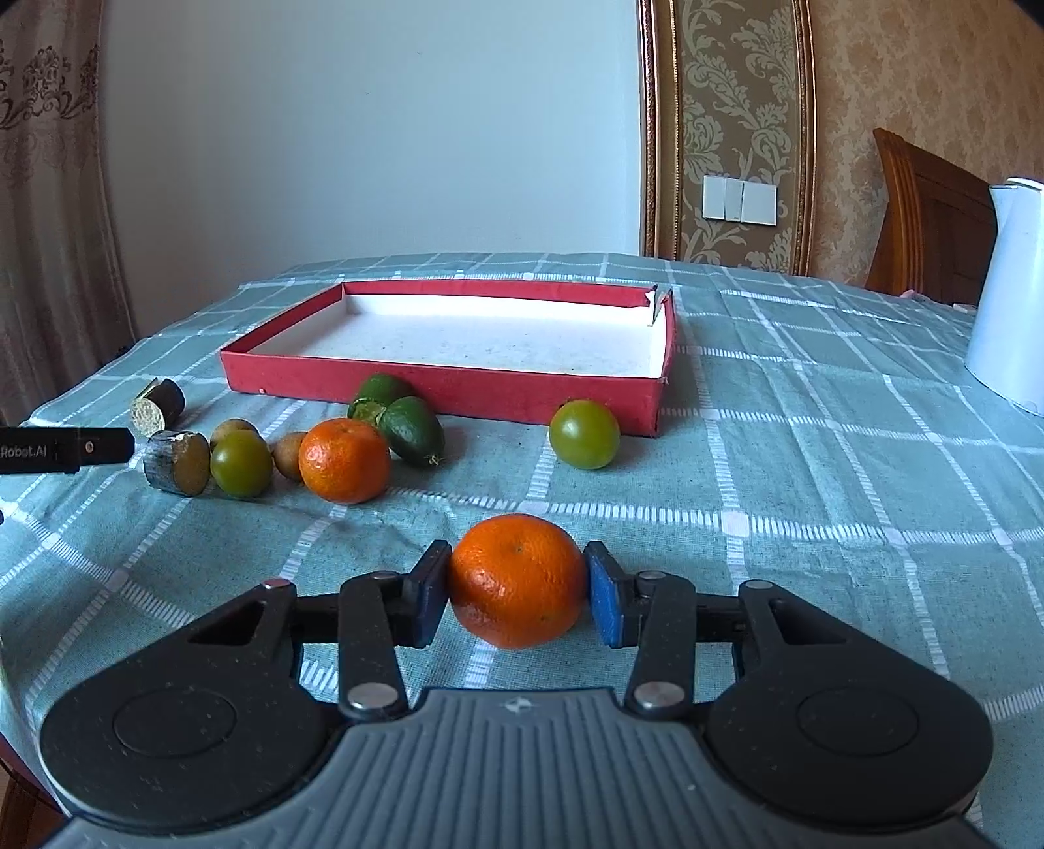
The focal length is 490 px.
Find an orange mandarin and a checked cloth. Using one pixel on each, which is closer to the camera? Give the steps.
Orange mandarin: at (518, 578), depth ≈ 12.0 cm
Checked cloth: at (815, 471), depth ≈ 23.2 cm
Depths: 12.0 < 23.2
Closer to the camera: orange mandarin
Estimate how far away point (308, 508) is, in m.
0.221
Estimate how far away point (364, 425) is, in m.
0.226
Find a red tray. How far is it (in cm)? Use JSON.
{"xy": [445, 385], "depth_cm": 28.0}
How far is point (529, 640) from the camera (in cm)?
12.2
